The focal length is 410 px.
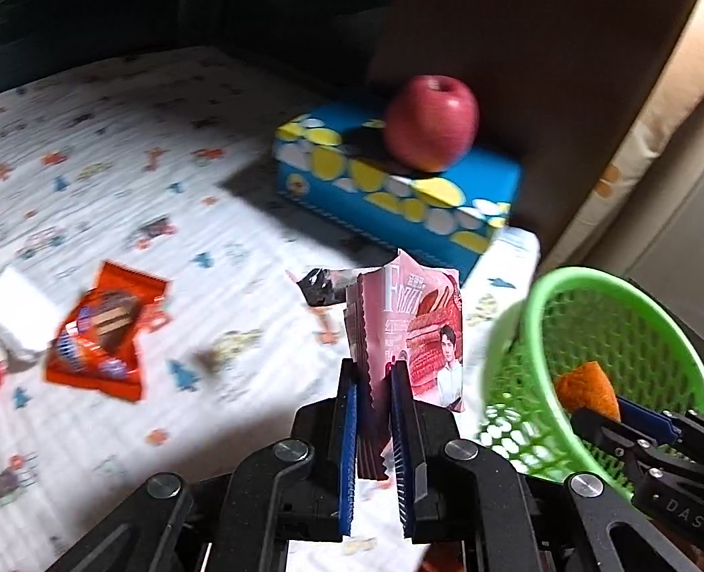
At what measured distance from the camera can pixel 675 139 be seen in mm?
602

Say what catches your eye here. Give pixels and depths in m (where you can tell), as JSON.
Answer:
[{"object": "white packet", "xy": [18, 307], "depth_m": 0.218}, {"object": "red apple", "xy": [431, 123], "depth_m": 0.314}, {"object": "pink snack wrapper", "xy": [417, 330], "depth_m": 0.144}, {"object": "padded wall", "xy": [703, 50]}, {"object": "peel", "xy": [588, 383], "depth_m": 0.209}, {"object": "orange wrapper", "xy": [107, 333], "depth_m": 0.259}]

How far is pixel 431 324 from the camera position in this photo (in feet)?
0.490

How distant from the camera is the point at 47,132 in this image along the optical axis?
42.0cm

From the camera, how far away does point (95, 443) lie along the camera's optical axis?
0.223 metres

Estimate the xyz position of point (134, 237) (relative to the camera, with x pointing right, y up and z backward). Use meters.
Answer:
(-0.204, 0.043, -0.345)

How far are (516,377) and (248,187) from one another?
0.332 meters

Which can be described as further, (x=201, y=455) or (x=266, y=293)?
(x=266, y=293)

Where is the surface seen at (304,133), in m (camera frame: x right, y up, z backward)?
(-0.046, 0.143, -0.368)

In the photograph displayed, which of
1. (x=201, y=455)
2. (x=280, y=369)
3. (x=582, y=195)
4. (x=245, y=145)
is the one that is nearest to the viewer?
(x=201, y=455)

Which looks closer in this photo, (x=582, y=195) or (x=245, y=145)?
(x=582, y=195)

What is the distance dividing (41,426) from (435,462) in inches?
10.97

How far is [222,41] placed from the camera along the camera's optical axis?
0.704 meters

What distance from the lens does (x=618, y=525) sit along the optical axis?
5.1 centimetres

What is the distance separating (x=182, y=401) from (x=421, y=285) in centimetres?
20.2

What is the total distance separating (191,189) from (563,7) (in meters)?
0.439

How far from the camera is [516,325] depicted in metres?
0.367

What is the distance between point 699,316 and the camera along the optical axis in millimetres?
581
